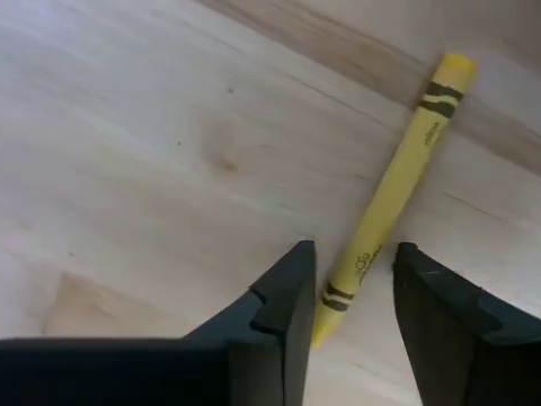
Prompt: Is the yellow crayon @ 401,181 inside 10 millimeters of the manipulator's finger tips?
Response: No.

